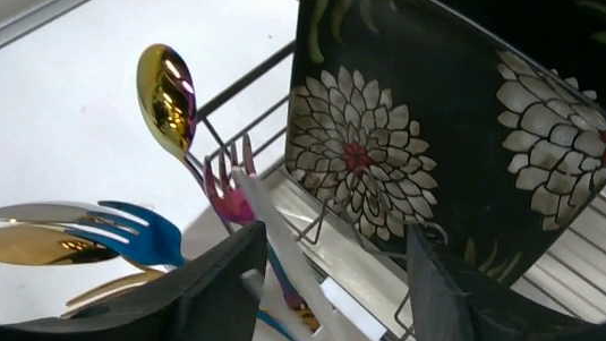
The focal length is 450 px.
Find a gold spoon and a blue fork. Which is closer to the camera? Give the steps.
Gold spoon: at (20, 244), depth ≈ 16.7 cm
Blue fork: at (152, 244), depth ≈ 19.9 cm
Depths: 16.7 < 19.9
Closer: gold spoon
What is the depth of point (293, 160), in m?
0.360
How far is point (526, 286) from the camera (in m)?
0.359
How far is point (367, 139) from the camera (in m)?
0.312
